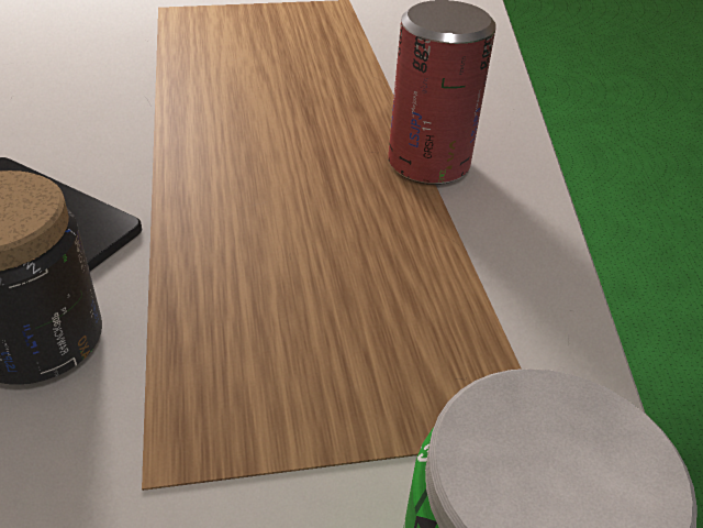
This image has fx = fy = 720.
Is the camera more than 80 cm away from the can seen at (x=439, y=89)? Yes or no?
No
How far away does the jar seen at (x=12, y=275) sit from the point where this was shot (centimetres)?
35.1 cm or so.
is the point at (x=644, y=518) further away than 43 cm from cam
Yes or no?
No
